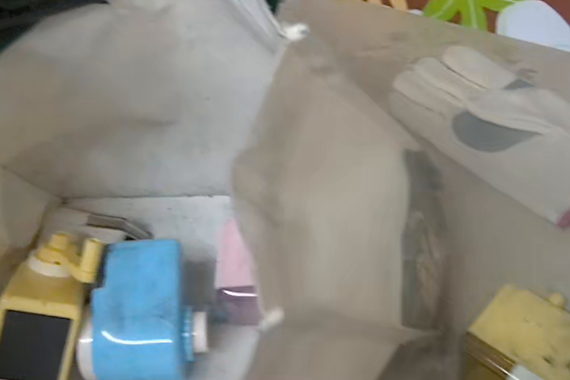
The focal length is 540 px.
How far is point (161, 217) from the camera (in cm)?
45.3
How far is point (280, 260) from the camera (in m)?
0.217
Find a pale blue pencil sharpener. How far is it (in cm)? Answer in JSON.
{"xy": [141, 339], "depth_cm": 34.4}
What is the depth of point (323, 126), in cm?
24.6
